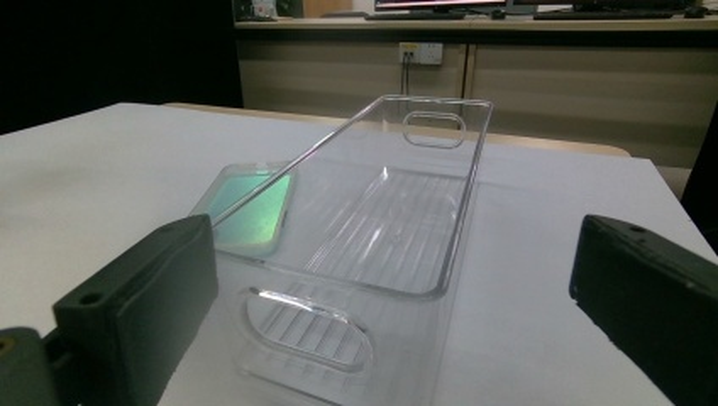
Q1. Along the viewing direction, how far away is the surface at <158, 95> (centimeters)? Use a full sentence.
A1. The surface at <158, 95> sits 115.4 centimeters from the camera.

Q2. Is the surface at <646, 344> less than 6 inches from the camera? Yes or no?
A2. Yes

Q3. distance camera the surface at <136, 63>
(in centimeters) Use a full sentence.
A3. The surface at <136, 63> lies at roughly 106.8 centimeters from the camera.

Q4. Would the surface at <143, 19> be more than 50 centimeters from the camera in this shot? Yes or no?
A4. Yes

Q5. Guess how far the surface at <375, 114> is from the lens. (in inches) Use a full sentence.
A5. Looking through the camera, the surface at <375, 114> is about 12.4 inches away.

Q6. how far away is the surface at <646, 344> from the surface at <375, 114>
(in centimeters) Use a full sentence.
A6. distance from the surface at <375, 114> to the surface at <646, 344> is roughly 27.0 centimeters

